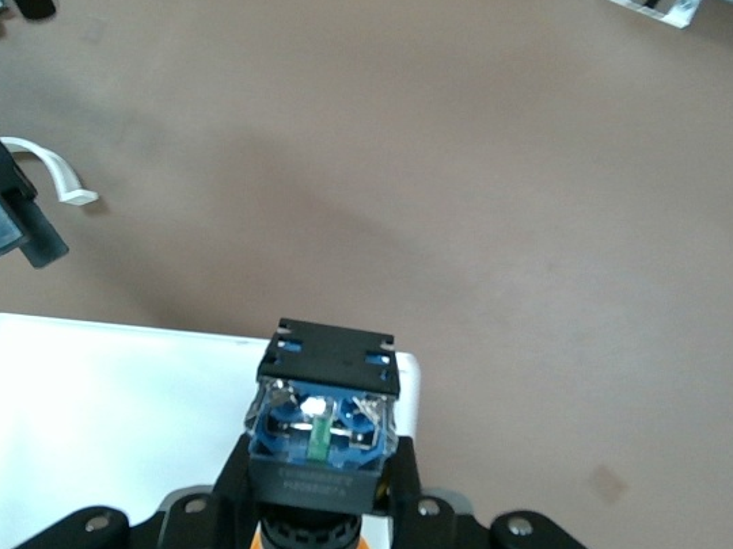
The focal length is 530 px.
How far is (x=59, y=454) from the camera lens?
35.3cm

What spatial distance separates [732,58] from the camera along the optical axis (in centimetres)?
49.1

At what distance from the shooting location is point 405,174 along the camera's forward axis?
51.5 cm

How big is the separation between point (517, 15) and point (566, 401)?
377 millimetres

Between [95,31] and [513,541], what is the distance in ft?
2.150

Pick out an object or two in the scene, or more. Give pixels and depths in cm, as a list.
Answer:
- yellow button (321, 442): 13.0 cm

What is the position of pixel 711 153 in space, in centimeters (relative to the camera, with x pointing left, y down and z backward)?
(-32.0, -11.2, -48.4)

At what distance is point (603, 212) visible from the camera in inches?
19.27

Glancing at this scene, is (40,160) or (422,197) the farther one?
(40,160)

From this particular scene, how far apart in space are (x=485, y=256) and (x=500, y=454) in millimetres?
183

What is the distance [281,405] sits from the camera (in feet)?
0.432

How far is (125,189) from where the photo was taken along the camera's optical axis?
0.548m

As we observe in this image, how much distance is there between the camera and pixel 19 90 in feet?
1.888

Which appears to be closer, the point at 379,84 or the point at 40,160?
the point at 379,84

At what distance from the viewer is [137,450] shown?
356mm

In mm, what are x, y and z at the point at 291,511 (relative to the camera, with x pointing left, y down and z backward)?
(20, 63, -139)

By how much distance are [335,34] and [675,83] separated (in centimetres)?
33.3
